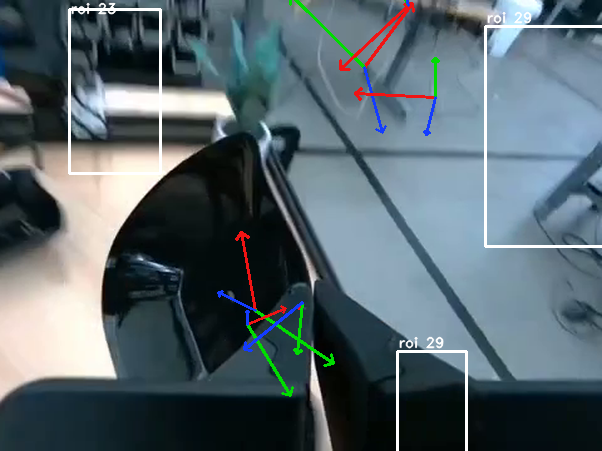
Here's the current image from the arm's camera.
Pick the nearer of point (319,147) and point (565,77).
point (319,147)

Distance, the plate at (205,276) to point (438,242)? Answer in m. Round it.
2.2 m

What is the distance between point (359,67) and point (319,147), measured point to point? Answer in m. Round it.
1.4 m

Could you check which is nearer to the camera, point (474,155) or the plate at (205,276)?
the plate at (205,276)

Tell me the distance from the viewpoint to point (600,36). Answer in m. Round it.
4.9 m

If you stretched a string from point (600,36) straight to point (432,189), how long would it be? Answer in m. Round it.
4.0 m

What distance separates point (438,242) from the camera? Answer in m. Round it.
2.2 m

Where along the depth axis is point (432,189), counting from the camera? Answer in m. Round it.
2.6 m

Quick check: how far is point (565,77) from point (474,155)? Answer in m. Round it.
2.6 m

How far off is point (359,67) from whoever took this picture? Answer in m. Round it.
3.6 m

